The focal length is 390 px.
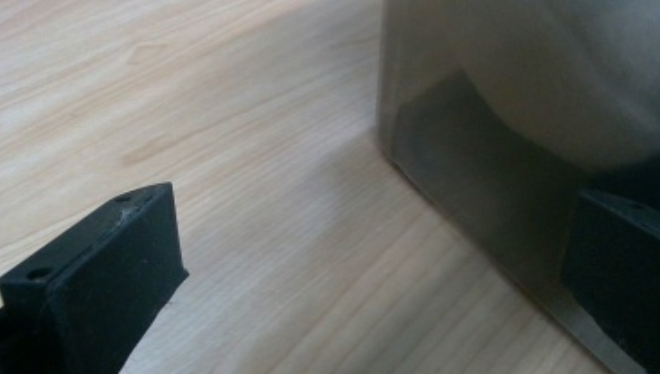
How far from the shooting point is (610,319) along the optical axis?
7.8 cm

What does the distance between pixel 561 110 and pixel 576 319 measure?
0.08 meters

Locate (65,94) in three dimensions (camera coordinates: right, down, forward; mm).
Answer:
(-125, -44, 185)

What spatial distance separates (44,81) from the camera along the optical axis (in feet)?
0.62

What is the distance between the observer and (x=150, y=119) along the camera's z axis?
17.9 centimetres

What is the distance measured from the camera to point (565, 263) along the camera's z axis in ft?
0.29

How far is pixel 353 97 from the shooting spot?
0.19 meters

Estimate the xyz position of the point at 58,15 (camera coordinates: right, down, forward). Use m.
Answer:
(-0.150, -0.095, 0.216)

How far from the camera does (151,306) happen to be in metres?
0.08

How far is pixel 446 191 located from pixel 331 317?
2.53 inches

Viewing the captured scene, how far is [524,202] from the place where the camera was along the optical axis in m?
0.11

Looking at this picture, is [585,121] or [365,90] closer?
[585,121]

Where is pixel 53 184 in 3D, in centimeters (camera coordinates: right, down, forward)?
(-11.3, -0.1, 15.9)

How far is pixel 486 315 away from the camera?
138 millimetres

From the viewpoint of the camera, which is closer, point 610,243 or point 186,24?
point 610,243

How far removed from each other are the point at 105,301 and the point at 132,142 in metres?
0.12

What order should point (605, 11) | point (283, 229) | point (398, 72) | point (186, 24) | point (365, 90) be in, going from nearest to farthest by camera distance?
point (605, 11) → point (398, 72) → point (283, 229) → point (365, 90) → point (186, 24)

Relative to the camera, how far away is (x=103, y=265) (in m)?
0.07

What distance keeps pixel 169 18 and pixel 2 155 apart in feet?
0.35

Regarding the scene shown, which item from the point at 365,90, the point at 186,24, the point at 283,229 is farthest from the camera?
the point at 186,24

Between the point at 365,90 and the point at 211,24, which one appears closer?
the point at 365,90

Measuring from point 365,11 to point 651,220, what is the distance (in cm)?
19.4

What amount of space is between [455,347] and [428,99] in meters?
0.08
